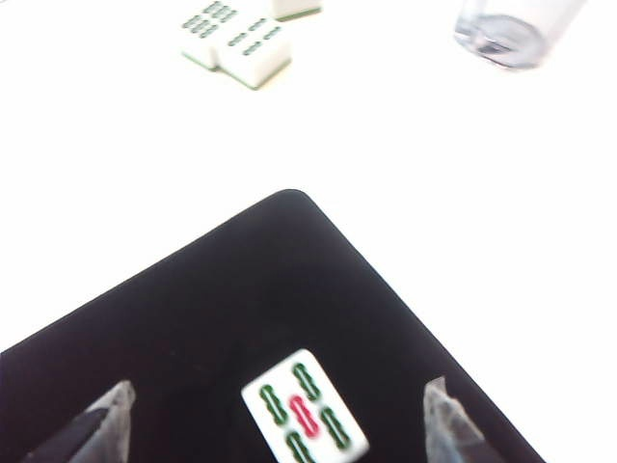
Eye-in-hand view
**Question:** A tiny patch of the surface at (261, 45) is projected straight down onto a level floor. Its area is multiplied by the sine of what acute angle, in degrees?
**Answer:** Approx. 88°

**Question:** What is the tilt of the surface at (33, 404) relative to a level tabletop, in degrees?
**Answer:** Approx. 1°

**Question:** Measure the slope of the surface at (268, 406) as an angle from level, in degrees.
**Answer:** Approx. 5°

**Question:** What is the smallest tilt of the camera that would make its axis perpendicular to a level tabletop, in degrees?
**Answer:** Approx. 30°

